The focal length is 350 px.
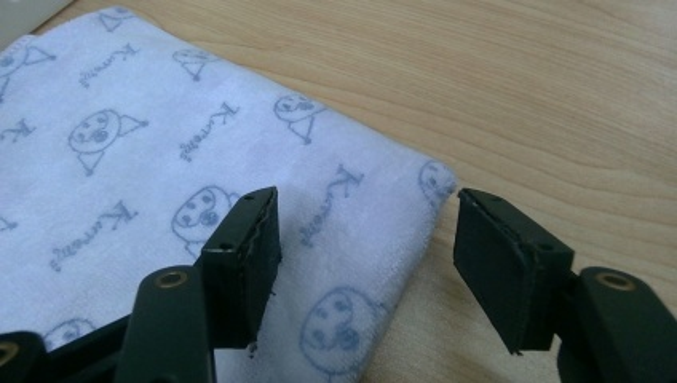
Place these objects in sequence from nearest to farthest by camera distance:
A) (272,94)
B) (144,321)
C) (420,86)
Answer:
1. (144,321)
2. (272,94)
3. (420,86)

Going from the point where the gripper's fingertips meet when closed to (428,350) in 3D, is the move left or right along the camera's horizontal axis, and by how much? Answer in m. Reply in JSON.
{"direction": "right", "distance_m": 0.019}

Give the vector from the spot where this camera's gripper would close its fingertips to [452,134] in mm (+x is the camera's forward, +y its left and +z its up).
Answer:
(30, -38, 30)

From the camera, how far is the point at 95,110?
13.3 cm

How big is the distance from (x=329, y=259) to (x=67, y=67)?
0.139m

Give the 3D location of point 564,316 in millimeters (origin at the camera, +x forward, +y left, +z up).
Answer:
(66, -43, -24)

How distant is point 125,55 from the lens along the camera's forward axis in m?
0.145

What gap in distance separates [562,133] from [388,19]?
0.330 feet

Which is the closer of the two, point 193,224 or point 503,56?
point 193,224

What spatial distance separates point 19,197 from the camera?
0.377 ft

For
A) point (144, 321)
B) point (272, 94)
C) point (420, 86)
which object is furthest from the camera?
point (420, 86)

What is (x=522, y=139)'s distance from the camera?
0.452 ft

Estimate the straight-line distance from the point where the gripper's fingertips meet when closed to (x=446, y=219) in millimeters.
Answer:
33

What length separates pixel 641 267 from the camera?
4.37 inches

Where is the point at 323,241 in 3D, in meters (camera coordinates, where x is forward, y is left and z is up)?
(0.095, 0.004, -0.014)

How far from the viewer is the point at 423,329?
0.109 m

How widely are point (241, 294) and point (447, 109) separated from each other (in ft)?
0.393

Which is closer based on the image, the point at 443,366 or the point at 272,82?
the point at 443,366

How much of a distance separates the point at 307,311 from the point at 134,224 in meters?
0.064

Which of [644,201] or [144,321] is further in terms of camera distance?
[644,201]

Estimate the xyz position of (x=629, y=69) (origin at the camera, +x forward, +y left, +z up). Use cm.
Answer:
(14.9, -12.7, 5.3)

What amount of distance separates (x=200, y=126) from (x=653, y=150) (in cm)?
16.9

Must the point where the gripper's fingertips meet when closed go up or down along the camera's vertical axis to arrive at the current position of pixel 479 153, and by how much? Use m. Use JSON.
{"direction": "up", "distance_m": 0.021}

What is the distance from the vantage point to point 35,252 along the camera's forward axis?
10.5cm

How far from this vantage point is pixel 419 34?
6.78 inches

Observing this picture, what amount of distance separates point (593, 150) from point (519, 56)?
0.055 metres

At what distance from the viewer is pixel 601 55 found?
0.508ft
